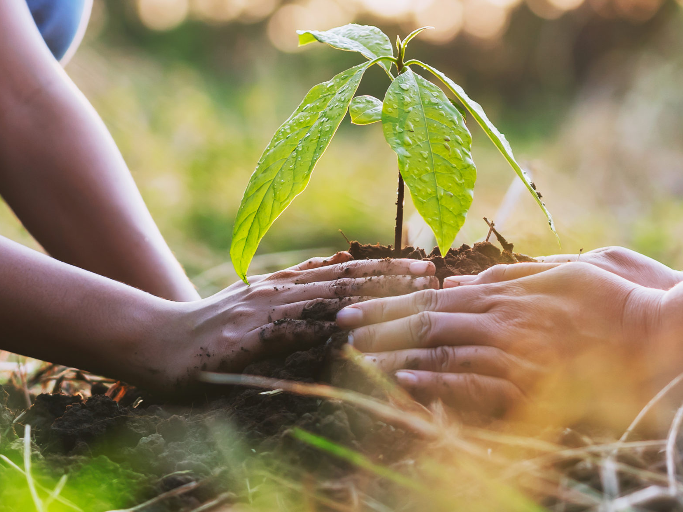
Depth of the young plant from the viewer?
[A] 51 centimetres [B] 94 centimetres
[A] 51 centimetres
